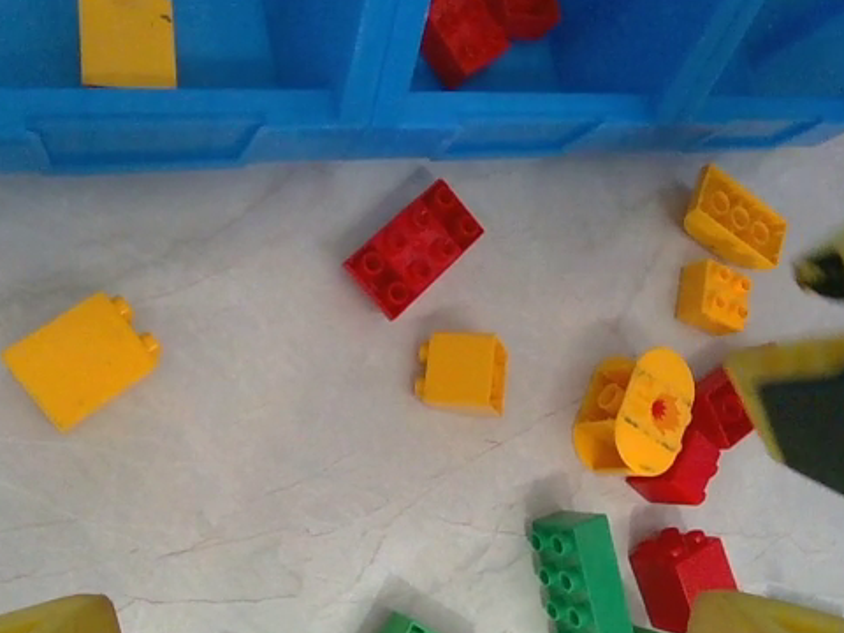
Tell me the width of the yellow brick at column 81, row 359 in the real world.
1.5 in or so.
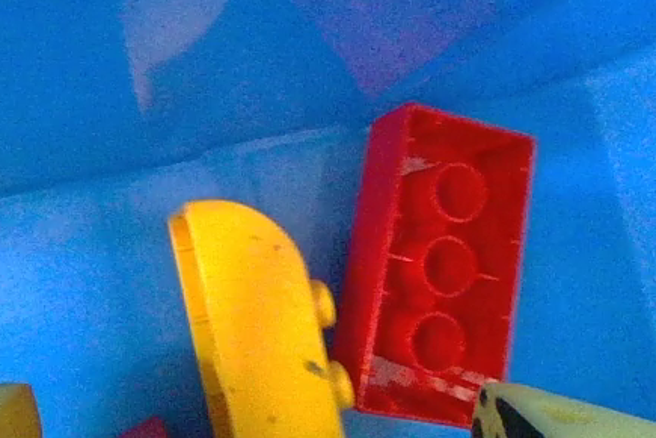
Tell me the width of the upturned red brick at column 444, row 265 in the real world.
1.4 in or so.
